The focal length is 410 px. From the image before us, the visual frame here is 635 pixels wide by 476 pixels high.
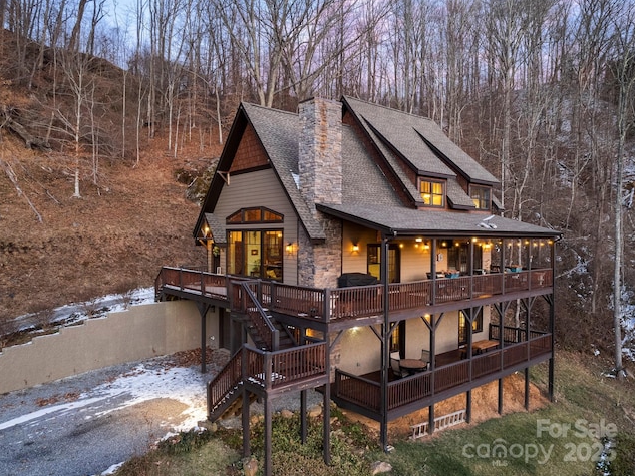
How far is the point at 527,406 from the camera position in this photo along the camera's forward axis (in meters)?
15.6

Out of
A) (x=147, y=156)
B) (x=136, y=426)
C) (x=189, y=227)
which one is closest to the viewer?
(x=136, y=426)

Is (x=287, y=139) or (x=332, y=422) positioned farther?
(x=287, y=139)

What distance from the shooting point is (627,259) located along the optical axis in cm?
2456

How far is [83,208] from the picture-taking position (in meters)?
24.4

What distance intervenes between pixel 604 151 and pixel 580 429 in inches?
815

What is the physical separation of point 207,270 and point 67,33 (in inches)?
1187

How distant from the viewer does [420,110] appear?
38.0 m

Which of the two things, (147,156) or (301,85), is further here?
(147,156)

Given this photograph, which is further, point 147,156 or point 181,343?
point 147,156

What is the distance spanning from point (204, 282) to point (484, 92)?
3425 centimetres

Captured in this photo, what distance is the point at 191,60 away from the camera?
39.6 metres

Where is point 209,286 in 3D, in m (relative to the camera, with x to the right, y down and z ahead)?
(-3.98, 1.76, 15.02)

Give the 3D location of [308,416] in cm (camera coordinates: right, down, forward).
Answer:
(-25, 486, 1116)

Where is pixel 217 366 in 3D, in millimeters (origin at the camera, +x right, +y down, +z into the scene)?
(-3745, 4790, 15286)

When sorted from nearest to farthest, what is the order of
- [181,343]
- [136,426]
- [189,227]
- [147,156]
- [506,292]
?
[136,426]
[506,292]
[181,343]
[189,227]
[147,156]

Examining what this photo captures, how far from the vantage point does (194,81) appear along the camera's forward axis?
39585 millimetres

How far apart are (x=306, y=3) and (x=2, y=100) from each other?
19.2m

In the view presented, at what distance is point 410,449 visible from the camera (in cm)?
1144

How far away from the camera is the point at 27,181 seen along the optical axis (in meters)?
24.8

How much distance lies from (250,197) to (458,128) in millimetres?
21967

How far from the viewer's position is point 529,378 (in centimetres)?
1712

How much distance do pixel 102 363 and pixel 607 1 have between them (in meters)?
28.3
